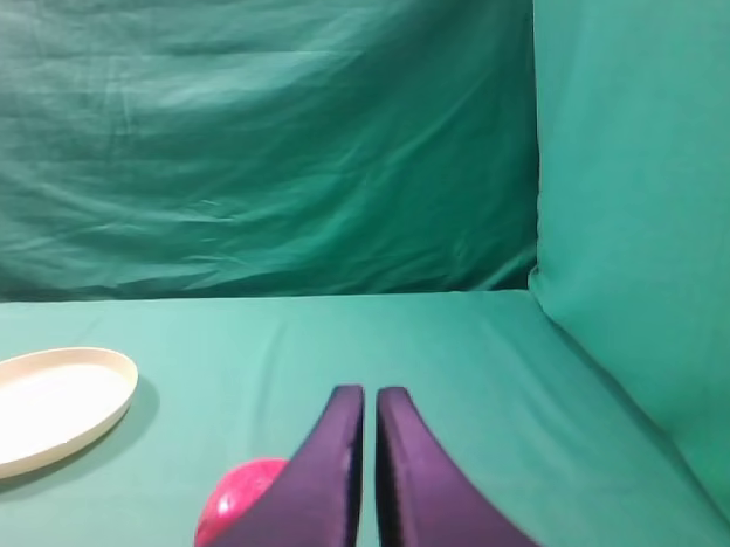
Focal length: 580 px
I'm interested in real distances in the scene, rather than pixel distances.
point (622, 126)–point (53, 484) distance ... 0.523 m
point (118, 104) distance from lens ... 0.704 m
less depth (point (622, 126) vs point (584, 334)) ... point (622, 126)
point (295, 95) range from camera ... 0.690 m
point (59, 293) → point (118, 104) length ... 0.280 m
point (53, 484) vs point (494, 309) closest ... point (53, 484)
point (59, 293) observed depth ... 0.801 m
